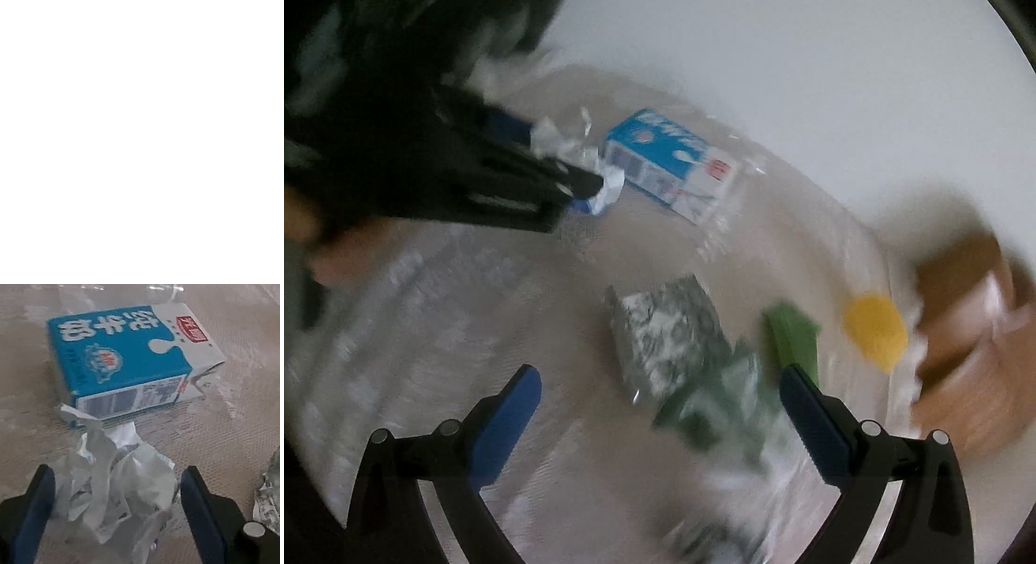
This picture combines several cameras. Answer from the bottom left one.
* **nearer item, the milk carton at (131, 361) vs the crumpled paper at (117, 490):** The crumpled paper
